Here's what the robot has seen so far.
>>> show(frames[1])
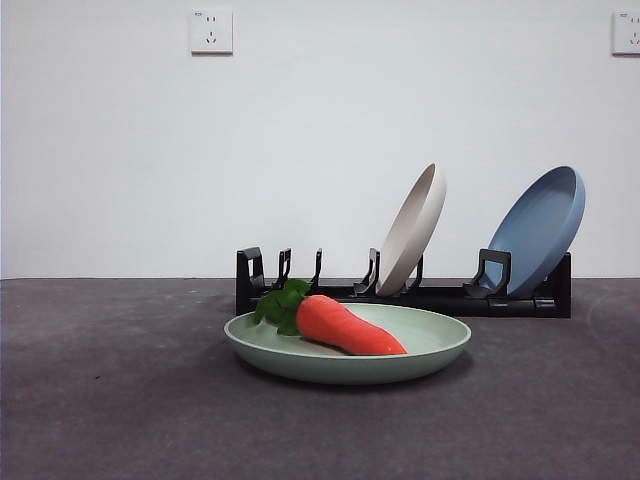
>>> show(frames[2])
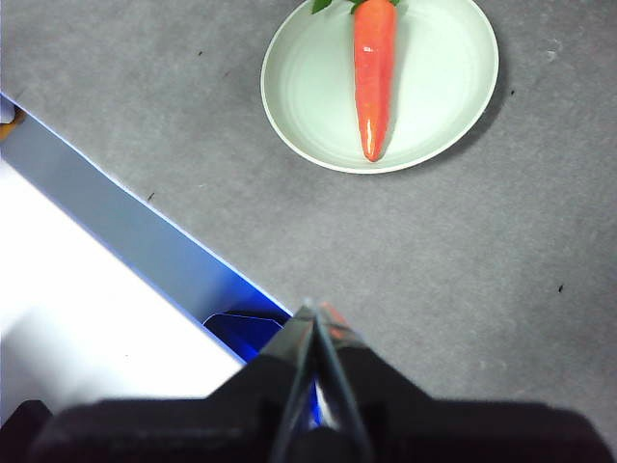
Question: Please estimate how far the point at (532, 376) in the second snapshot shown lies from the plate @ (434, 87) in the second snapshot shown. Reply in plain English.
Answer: Estimated: 239mm.

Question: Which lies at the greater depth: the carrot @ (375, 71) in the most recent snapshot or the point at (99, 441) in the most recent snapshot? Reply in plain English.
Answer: The carrot @ (375, 71) in the most recent snapshot is further.

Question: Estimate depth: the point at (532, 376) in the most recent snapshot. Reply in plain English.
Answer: Depth: 296mm.

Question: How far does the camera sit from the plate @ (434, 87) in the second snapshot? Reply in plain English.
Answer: It's about 373mm away.

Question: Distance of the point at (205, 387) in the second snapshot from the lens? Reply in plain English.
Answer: 377mm from the camera.

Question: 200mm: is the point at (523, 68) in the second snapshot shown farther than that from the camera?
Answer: Yep.

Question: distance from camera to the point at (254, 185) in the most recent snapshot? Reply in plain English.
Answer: Approximately 383mm.

